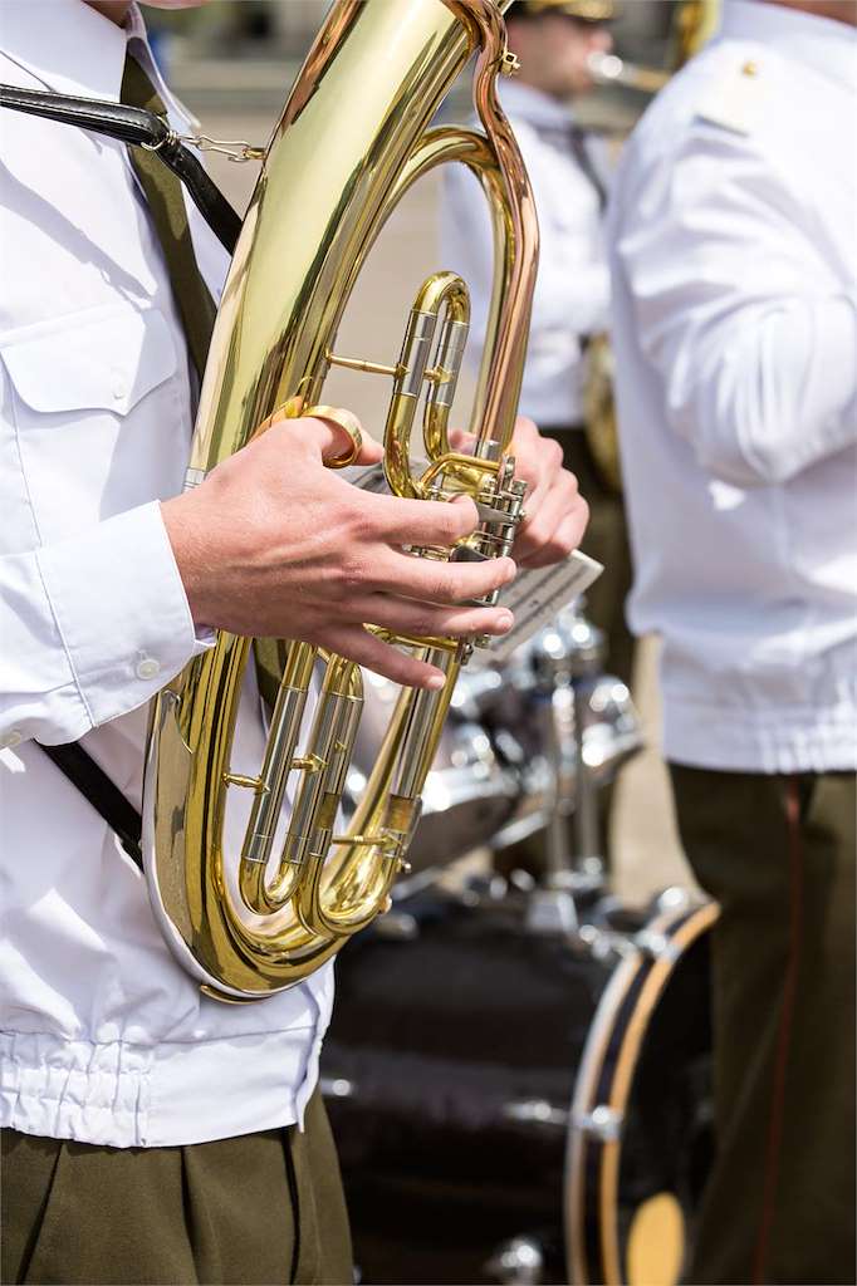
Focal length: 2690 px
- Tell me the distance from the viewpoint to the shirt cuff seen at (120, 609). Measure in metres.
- The camera is 1.461m from the shirt cuff seen at (120, 609).
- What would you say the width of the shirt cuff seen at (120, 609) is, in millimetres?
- Looks like 71mm.
